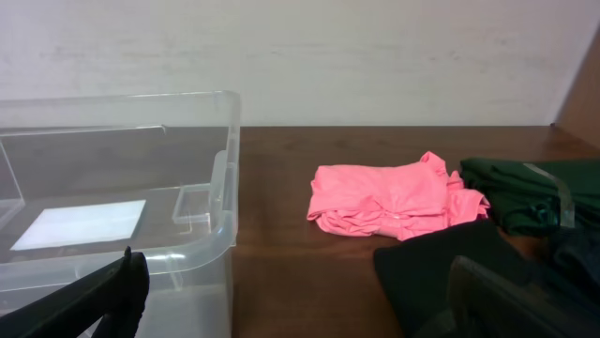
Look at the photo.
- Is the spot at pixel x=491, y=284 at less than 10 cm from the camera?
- Yes
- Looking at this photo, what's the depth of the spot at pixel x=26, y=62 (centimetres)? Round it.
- 54 cm
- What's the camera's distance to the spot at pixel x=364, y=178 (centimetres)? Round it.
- 38 cm
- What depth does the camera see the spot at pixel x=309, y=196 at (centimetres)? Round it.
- 41 cm
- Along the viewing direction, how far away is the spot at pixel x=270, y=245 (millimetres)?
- 335 mm
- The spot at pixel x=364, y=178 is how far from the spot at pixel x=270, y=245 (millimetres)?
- 141 mm
